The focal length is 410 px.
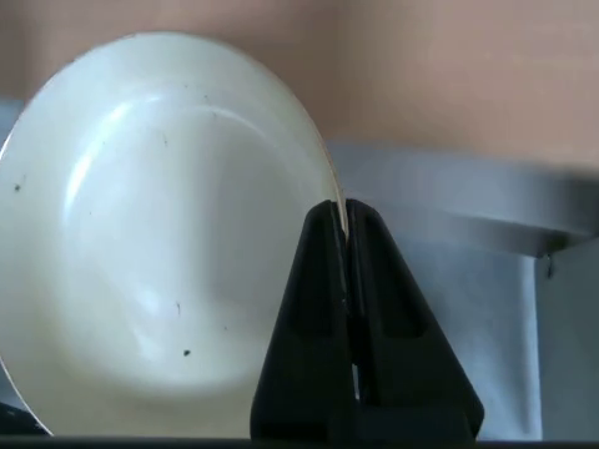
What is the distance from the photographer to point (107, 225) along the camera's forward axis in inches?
6.90

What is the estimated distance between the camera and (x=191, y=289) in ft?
0.550

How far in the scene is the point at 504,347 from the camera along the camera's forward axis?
2.854 ft

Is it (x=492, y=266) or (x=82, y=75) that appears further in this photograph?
(x=492, y=266)

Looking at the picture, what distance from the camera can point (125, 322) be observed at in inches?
6.83

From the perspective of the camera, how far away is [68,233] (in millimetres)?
177

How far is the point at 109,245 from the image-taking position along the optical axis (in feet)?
0.575

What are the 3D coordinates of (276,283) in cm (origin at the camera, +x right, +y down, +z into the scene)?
(-0.9, 2.2, 15.7)

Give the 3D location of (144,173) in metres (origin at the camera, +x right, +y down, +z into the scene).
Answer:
(-0.064, -0.021, 0.171)

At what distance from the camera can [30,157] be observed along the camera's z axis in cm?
16.4

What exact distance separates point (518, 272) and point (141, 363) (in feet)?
2.932

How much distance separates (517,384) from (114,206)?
935 millimetres

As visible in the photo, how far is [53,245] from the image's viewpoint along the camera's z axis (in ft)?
0.573

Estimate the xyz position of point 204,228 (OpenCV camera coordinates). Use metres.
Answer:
(-0.038, 0.002, 0.165)

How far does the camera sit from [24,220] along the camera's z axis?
16.8 cm

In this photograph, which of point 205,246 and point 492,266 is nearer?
point 205,246

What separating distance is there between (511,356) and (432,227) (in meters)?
0.320

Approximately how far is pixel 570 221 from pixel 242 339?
52.0cm

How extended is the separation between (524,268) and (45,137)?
3.066 ft

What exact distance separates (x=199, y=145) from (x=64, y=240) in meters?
0.072

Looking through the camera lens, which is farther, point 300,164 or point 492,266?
point 492,266
